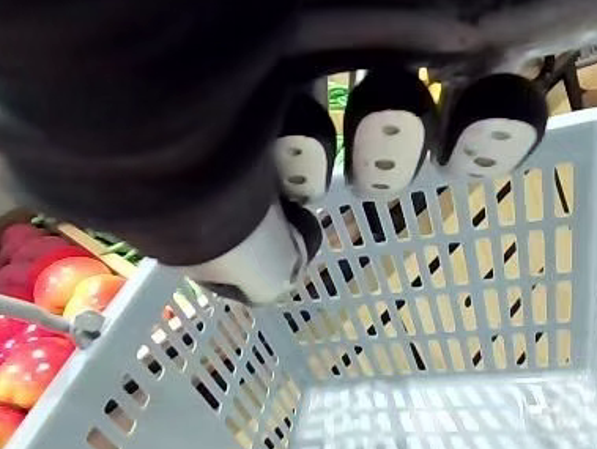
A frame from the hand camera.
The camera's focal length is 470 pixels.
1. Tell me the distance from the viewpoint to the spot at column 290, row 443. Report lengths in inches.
about 14.7 in
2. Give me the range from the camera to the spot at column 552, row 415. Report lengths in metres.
about 0.330 m
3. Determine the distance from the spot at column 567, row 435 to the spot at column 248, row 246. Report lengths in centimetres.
about 32.7 cm
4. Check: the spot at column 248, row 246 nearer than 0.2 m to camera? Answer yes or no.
yes
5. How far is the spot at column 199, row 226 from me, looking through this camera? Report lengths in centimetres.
about 7.2 cm
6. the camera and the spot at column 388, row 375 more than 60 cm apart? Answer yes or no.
no
